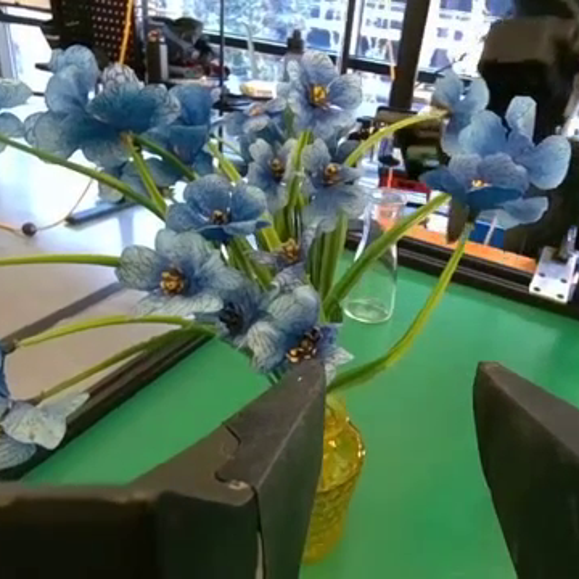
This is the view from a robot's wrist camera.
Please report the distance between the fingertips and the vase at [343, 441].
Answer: 21.5 cm.
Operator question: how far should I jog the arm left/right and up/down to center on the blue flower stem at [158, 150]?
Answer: Left 7.5 cm, up 4.2 cm.
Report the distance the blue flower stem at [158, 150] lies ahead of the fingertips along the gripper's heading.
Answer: 8.0 cm.
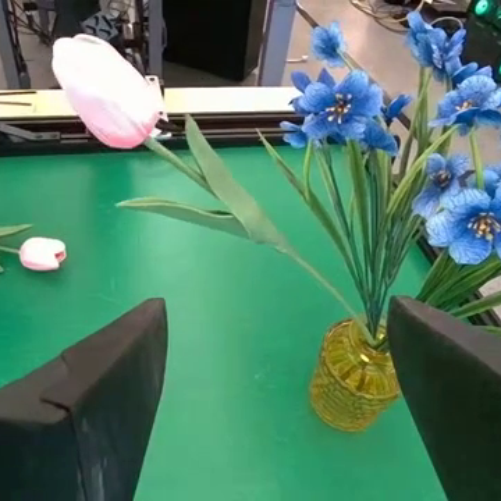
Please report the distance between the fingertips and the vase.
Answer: 24.8 cm.
